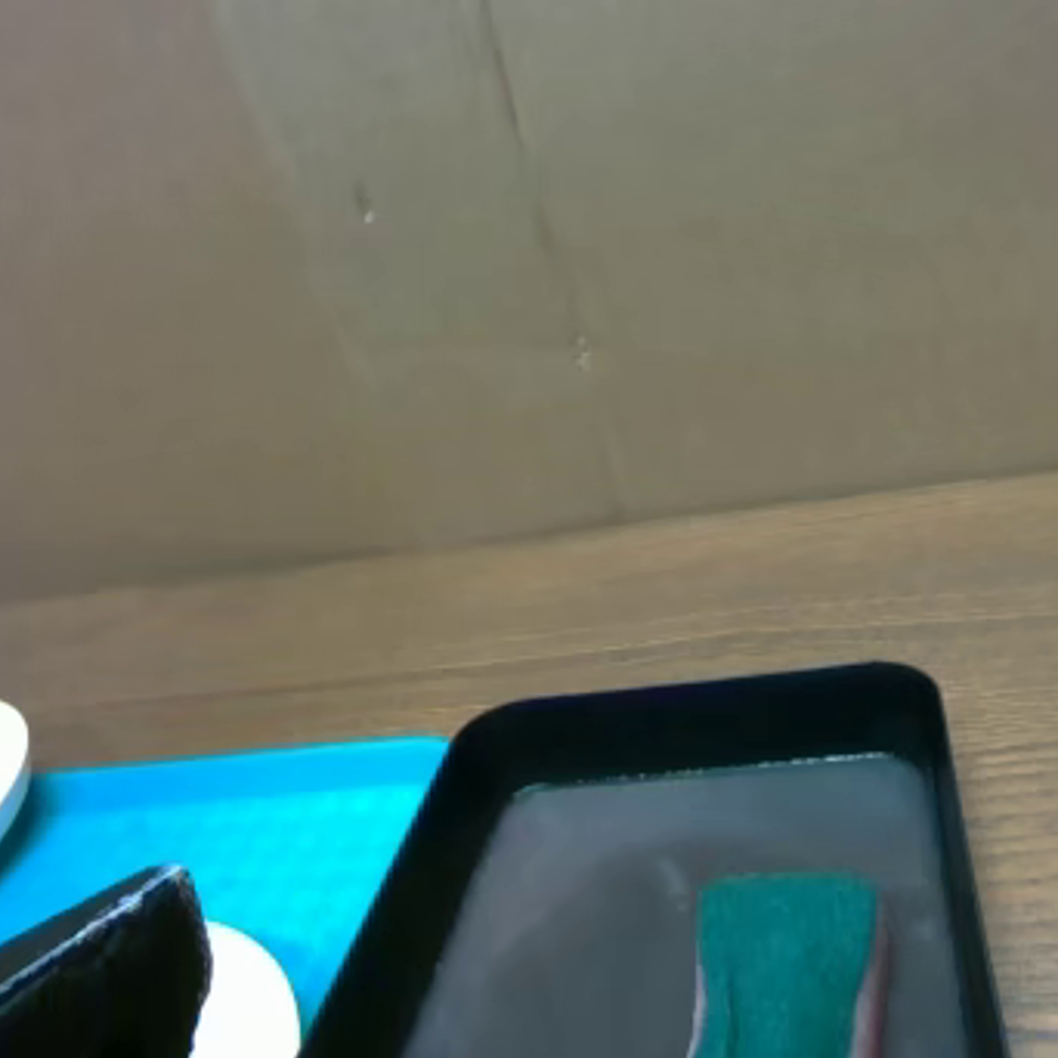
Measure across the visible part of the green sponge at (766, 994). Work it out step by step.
True span ~ 4.9 cm
Edges: (700, 994), (880, 994)
Apparent span = 880 - 700 = 180 px
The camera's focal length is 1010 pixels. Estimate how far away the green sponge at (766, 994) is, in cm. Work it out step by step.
Distance from the camera = focal length * true span / apparent span = 1010 * 4.9 / 180 = 27.5 cm
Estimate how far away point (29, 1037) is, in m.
0.070
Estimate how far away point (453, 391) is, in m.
0.630
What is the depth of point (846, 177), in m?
0.534
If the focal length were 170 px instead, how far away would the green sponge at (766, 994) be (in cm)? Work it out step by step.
Distance from the camera = focal length * true span / apparent span = 170 * 4.9 / 180 = 4.6 cm
